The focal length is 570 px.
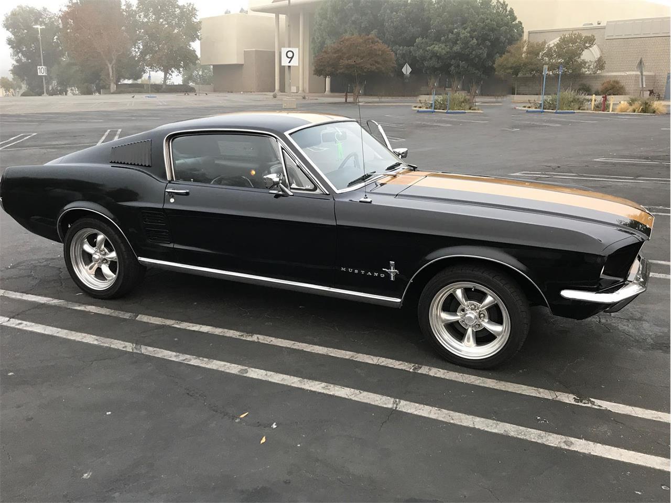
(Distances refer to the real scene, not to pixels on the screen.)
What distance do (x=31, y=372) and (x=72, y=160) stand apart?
2081 millimetres

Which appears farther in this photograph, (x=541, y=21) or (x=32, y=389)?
(x=541, y=21)

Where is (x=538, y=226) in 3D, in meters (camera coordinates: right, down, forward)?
(1.24, -0.16, 3.47)

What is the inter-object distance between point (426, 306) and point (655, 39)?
58186 millimetres

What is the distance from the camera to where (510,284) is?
356 cm

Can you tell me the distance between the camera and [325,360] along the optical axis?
3914 mm

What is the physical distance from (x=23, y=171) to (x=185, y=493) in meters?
3.76

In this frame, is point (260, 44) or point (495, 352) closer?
point (495, 352)

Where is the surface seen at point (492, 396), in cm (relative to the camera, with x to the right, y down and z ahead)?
(96, 89, 346)

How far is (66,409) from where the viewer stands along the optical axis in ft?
10.9

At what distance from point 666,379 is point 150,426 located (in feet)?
10.5

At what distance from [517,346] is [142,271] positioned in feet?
10.5

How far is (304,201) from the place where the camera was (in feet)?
13.2

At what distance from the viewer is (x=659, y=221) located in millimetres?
7742

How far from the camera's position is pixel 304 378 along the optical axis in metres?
3.68

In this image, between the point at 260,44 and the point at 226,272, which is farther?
the point at 260,44

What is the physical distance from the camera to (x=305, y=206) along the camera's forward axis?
4020 millimetres

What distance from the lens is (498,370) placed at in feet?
12.4

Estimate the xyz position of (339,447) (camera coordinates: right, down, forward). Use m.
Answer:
(0.02, 1.02, 2.96)

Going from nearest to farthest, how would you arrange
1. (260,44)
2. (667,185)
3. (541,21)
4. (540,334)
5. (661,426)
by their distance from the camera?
(661,426) → (540,334) → (667,185) → (541,21) → (260,44)

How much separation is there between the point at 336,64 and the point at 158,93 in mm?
28438

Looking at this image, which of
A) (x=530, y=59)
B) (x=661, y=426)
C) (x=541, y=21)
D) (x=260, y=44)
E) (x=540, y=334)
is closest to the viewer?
(x=661, y=426)

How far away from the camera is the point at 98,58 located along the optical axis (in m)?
68.5
